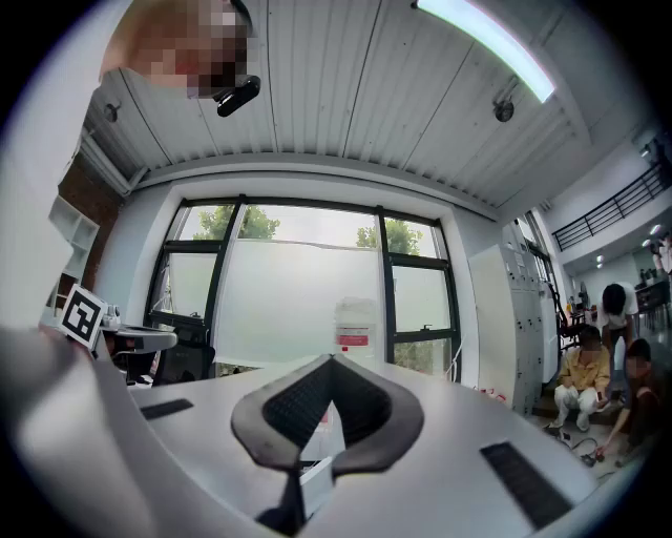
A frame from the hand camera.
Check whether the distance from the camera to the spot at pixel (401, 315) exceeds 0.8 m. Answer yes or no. yes
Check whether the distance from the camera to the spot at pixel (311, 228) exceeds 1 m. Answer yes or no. yes
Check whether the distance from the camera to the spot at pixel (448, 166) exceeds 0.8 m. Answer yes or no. yes
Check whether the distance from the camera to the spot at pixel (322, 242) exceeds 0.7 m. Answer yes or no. yes
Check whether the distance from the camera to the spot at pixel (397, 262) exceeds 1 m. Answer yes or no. yes
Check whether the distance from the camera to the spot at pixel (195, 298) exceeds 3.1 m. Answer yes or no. no
